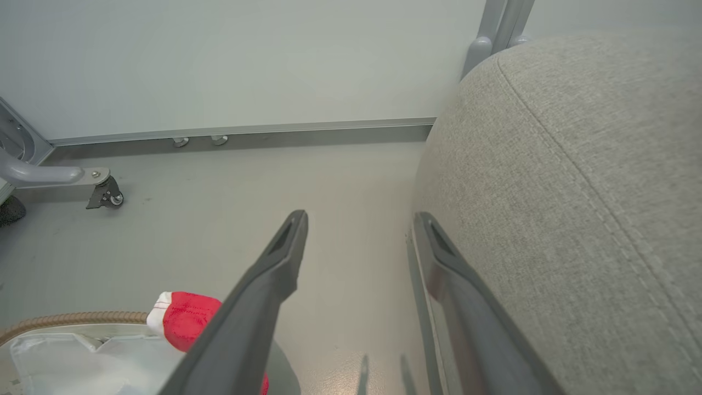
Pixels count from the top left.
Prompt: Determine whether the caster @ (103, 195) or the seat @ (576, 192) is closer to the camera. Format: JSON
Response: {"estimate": "seat"}

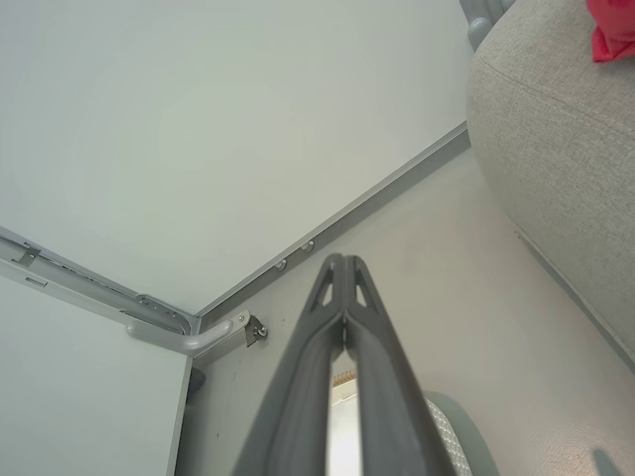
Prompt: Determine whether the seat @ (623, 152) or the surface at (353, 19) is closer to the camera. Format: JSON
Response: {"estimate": "seat @ (623, 152)"}

